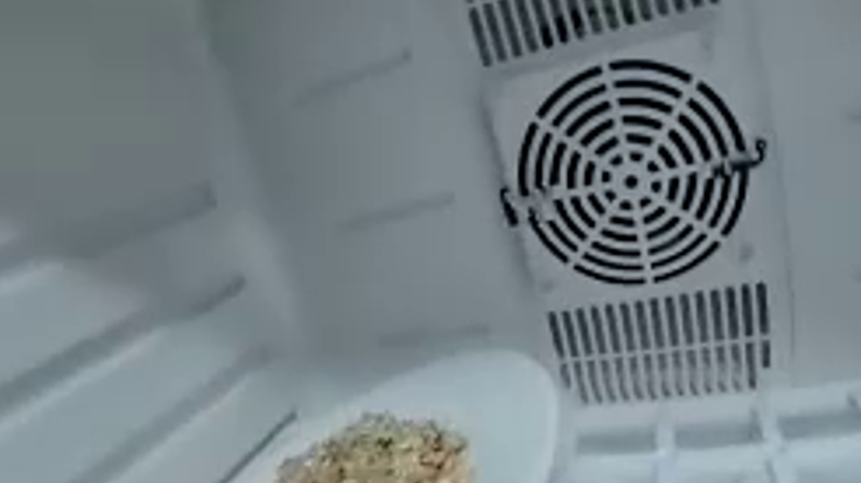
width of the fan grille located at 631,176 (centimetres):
8.1
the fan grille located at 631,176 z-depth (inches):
6.9
